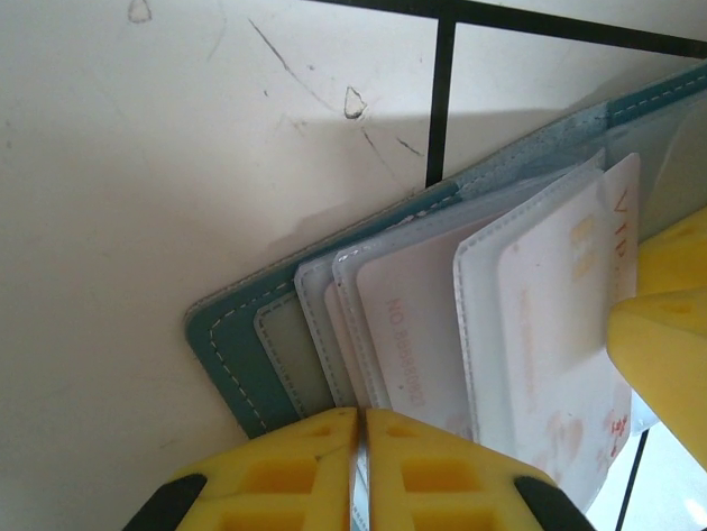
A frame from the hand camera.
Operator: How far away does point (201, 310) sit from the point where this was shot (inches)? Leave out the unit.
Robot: 3.0
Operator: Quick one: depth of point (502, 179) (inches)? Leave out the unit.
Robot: 3.6
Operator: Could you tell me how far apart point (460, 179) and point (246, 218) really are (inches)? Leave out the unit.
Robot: 1.7
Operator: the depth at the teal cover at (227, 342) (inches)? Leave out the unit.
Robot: 3.1
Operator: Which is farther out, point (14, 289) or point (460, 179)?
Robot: point (460, 179)
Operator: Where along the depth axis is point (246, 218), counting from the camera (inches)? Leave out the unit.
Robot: 3.0
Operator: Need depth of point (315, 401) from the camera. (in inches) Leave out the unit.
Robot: 3.5
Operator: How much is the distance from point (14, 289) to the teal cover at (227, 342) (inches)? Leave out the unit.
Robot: 1.3
